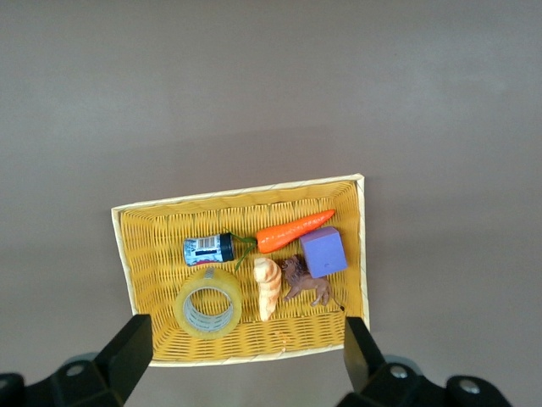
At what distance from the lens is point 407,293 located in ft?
1.979

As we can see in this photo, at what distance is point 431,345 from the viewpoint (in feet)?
2.044

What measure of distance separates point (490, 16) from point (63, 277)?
2.774 feet

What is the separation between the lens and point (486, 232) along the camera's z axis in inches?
23.19

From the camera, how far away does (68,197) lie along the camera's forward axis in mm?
551

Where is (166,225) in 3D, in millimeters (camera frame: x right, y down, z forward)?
(-183, 36, 562)

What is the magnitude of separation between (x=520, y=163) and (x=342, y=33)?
38.4cm

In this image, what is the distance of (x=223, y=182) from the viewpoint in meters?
0.557

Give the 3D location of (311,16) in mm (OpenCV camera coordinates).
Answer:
(61, -299, 517)

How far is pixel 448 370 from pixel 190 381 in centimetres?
49.8

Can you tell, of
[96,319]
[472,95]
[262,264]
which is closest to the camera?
[262,264]

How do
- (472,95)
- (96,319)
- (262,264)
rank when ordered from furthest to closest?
(96,319) → (472,95) → (262,264)

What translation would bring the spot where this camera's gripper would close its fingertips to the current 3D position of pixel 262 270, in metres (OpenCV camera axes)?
(-0.006, 0.043, 0.348)

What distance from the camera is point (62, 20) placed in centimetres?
50.4

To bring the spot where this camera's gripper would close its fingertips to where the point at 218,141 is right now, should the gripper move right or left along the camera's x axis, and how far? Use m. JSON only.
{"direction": "left", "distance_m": 0.079}

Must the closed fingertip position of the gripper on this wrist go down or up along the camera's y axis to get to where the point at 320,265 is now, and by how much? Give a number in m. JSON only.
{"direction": "down", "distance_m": 0.039}

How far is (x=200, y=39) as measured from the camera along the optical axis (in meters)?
0.516

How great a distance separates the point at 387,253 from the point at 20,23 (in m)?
0.705

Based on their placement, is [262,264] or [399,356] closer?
[262,264]

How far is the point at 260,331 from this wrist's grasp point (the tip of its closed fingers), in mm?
450

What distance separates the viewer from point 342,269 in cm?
53.0

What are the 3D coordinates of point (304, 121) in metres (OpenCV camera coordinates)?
(0.052, -0.138, 0.545)

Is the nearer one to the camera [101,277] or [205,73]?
[205,73]

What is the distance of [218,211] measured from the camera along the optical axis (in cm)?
56.1

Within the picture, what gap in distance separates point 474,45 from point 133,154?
23.32 inches

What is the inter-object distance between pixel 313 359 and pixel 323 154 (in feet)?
1.250
